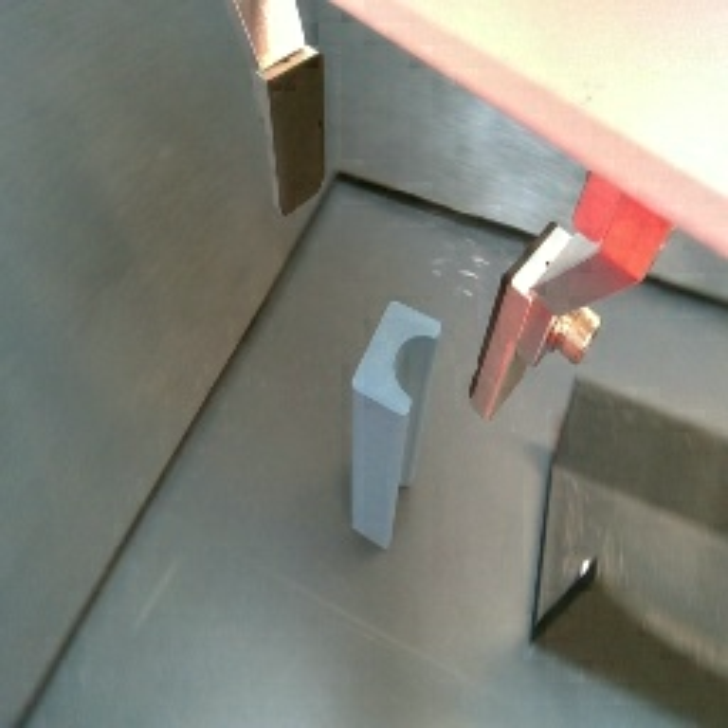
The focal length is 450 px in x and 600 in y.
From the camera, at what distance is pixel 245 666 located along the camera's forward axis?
0.702ft

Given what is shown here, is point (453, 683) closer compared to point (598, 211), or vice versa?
point (598, 211)

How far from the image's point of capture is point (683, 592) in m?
0.224

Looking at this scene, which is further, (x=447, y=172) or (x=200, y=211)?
(x=447, y=172)

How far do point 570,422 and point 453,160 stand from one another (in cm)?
18.8

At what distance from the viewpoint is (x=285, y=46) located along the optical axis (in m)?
0.125

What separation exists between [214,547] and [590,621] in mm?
183

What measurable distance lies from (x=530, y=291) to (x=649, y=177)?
0.043 metres

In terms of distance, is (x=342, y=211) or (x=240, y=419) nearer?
(x=240, y=419)

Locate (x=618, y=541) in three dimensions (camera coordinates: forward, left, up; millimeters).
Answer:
(237, -141, -70)

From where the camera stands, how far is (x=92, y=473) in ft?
0.749

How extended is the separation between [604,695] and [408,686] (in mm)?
93

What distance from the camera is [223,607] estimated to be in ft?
0.744

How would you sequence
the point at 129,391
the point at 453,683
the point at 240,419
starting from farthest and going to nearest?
the point at 240,419
the point at 129,391
the point at 453,683

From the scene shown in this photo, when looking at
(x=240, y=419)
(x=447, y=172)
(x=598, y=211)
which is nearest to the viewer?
(x=598, y=211)

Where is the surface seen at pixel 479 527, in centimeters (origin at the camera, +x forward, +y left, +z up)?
(24.7, -6.9, -6.7)

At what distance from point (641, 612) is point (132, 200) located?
29.2 centimetres

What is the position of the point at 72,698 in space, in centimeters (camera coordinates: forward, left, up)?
(20.7, 13.3, -11.7)

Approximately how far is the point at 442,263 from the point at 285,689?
0.800 feet

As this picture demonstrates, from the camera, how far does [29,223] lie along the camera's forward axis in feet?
0.725

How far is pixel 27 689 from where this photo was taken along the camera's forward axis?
201 mm

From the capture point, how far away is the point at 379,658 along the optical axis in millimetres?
216

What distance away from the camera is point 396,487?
7.92 inches
